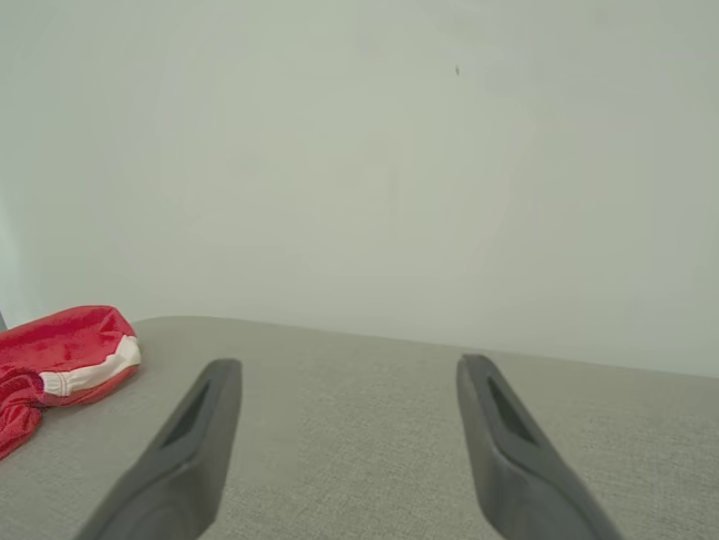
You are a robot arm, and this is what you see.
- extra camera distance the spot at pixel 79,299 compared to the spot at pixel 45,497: 0.72 meters
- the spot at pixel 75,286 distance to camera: 1.06 meters
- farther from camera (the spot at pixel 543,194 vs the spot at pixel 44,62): the spot at pixel 44,62
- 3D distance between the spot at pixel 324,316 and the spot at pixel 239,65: 0.34 meters
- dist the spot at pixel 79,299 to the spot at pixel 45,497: 0.80 meters
